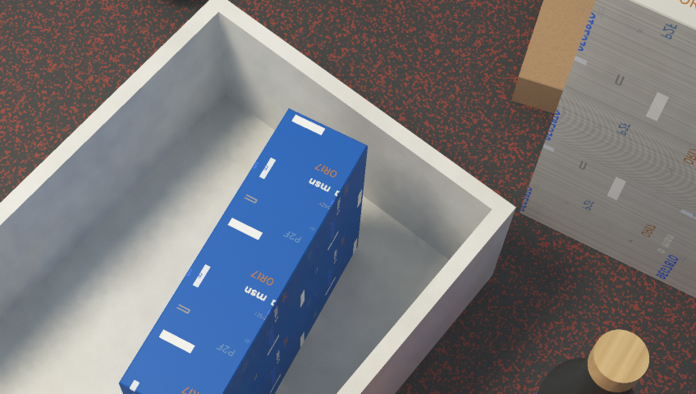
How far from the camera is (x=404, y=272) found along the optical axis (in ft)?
3.216

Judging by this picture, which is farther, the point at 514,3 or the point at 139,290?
the point at 514,3

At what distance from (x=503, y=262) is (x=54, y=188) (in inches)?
13.01

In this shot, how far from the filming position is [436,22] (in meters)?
1.077

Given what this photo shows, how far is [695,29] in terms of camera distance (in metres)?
0.727

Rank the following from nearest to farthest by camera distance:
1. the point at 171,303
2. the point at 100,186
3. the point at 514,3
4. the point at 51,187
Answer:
the point at 171,303 → the point at 51,187 → the point at 100,186 → the point at 514,3

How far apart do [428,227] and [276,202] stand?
179mm

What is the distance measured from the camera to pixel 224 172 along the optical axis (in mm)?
1010

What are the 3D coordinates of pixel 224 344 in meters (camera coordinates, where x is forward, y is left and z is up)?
(0.782, 0.072, -0.086)

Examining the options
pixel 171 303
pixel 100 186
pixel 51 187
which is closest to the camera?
pixel 171 303

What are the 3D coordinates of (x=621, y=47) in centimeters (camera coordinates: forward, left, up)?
(77.2, -15.8, 8.7)

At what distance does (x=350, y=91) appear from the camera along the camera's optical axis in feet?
2.983

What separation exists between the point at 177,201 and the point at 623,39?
38.0 cm

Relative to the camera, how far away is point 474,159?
1.025 meters

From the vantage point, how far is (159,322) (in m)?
0.786

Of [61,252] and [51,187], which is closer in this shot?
[51,187]

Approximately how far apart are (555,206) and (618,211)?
5.5 cm

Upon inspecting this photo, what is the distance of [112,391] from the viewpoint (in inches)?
36.80

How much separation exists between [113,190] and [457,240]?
9.92 inches

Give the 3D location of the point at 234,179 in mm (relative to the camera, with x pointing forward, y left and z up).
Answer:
(1008, 86, 13)

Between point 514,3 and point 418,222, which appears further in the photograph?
point 514,3

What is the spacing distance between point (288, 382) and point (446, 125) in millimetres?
240

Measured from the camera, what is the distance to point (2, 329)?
3.121 ft
